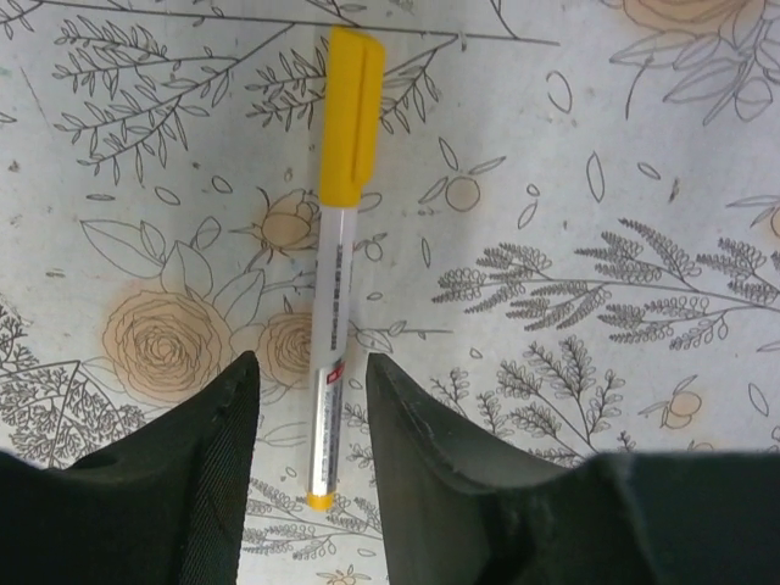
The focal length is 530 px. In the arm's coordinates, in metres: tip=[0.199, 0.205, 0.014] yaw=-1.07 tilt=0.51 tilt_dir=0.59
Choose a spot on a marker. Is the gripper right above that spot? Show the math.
Marker: pixel (356, 51)
Where the gripper would land: (315, 354)
Offset right in the picture ~ 0.010 m
Offset up in the picture ~ 0.080 m
Picture right, in the arm's axes = (cos(yaw), sin(yaw)) = (cos(-1.07), sin(-1.07)) = (0.480, -0.877)
Picture up, in the arm's axes = (-sin(yaw), cos(yaw)) = (0.877, 0.480)
Move = offset right * picture right + offset up * picture up = 0.010 * (0.480, -0.877) + 0.080 * (0.877, 0.480) = (0.075, 0.030) m
New position = tip + move = (0.199, 0.205) + (0.075, 0.030) = (0.274, 0.235) m
Length of the move = sqrt(0.075**2 + 0.030**2) = 0.081 m
Lined up (within 0.02 m)? 0.081 >= 0.02, so no
